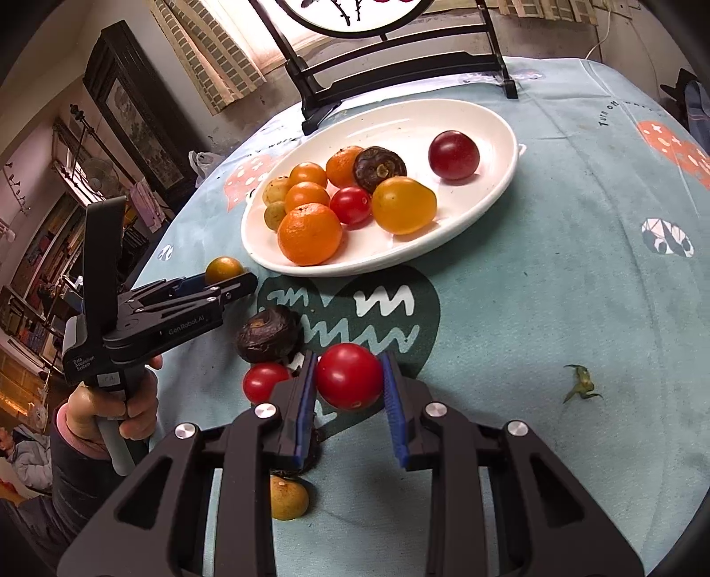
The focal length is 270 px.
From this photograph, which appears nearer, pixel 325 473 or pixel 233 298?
pixel 325 473

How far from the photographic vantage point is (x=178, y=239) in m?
0.383

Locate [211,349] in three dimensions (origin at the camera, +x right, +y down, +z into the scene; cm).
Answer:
(-12.1, 5.2, 21.1)

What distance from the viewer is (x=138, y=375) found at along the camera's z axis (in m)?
0.149

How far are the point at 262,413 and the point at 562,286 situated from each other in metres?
0.157

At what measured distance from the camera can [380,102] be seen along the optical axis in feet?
1.253

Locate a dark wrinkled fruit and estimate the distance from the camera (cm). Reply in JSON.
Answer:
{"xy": [266, 333], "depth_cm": 15.8}

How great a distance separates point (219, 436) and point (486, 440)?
0.272 feet

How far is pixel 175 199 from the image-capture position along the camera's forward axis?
1.527m

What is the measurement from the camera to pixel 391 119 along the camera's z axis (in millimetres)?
279

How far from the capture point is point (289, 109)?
2.010ft

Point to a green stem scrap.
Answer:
[581, 384]

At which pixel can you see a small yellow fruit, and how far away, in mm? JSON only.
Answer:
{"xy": [288, 497], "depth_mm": 102}

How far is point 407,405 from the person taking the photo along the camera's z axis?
0.082 meters

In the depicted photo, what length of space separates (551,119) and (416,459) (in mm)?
330

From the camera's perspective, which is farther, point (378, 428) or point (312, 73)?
point (312, 73)

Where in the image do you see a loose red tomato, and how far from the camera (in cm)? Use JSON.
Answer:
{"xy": [264, 382], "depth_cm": 14.4}

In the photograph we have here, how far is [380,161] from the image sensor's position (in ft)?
0.639

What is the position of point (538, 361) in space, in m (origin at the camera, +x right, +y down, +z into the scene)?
(0.091, 0.035, 0.107)

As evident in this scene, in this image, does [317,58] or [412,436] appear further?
[317,58]

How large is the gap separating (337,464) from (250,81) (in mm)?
1311
